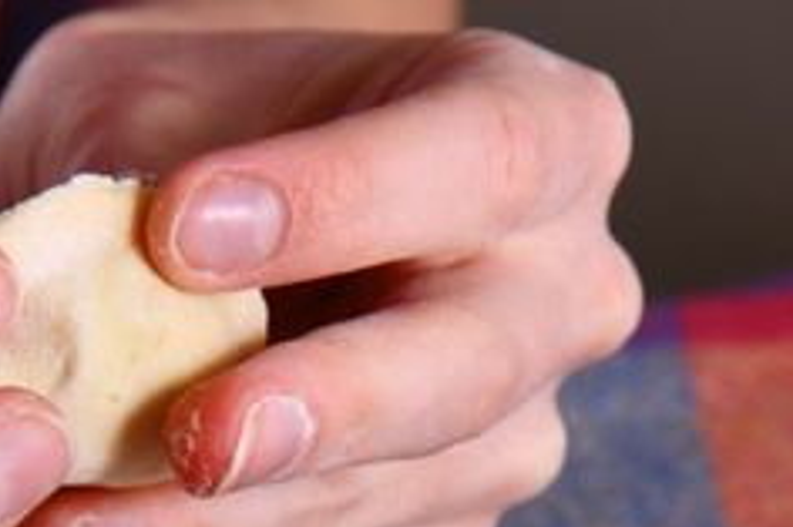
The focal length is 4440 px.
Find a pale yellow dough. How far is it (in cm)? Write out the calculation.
Position in the image: (99, 330)
Endpoints: (52, 189), (152, 481)
Span in pixels = √((152 - 52)² + (481 - 189)²) = 309 px
Physical span ≈ 3.7 cm
Depth = focal length × physical span / span in pixels = 4440 × 3.7 / 309 = 53.2 cm
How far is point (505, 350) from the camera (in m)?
0.58
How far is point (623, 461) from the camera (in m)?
0.74
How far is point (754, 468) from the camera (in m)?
0.74
